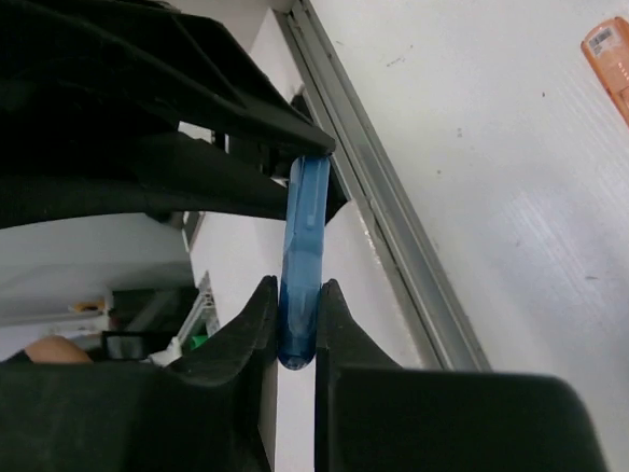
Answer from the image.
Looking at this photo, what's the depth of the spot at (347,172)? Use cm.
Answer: 51.3cm
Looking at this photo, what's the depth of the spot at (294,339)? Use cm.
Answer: 12.7cm
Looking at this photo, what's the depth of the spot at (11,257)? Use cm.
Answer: 238.7cm
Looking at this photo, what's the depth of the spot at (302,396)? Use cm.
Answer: 60.3cm
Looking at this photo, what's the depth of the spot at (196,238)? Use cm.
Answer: 103.0cm
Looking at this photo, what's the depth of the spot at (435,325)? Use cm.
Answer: 40.5cm
